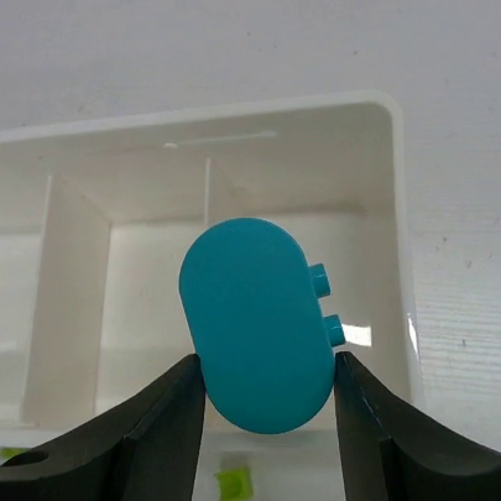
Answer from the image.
Question: For my lab report, what is the width of the rounded teal lego (cm)? Round it.
Answer: Probably around 4cm.

Question: At what distance from the camera does the rounded teal lego appear (cm)? Round it.
Answer: Looks like 14cm.

Question: how long is the rounded teal lego actually, not in the image
(in cm) Round it.
Answer: Around 6cm long.

